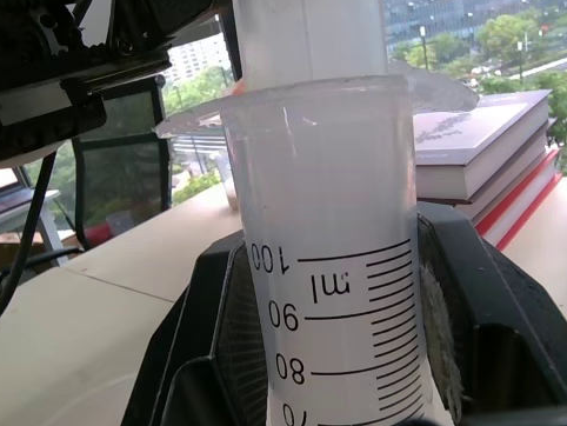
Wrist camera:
How far does the surface at (277, 166) lie from the point of view of this shot?
A: 31.6cm
B: 12.2cm
C: 19.6cm
D: 7.6cm
D
At what distance from the camera does the surface at (365, 57) appear?
A: 3.6cm
B: 7.8cm
B
Seen from the camera, which is farther off, the surface at (293, 66) or the surface at (81, 115)?
A: the surface at (81, 115)
B: the surface at (293, 66)
A
Tell me the distance from the viewpoint to the surface at (191, 378).
A: 9.5cm
B: 6.1cm
B
Estimate depth: the surface at (273, 403).
A: 4.5cm
B: 8.9cm
C: 17.3cm
D: 33.8cm
B
In the actual world, the surface at (273, 403) is how far from the surface at (365, 57)?
A: 3.9cm
B: 6.6cm
B
